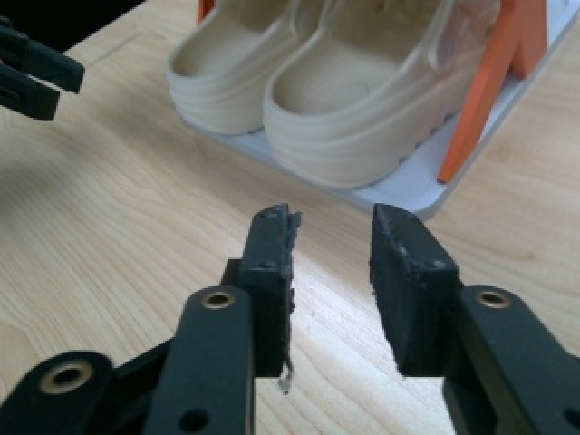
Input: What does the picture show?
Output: A black robot gripper points toward a pair of cream clogs on a pale rack with orange supports, set on a light wood-grain surface.
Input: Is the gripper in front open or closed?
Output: Open
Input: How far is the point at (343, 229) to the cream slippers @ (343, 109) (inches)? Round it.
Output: 3 inches
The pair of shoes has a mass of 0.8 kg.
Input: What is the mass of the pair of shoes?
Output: 0.8 kg
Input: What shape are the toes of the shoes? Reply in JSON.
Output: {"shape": "rounded"}
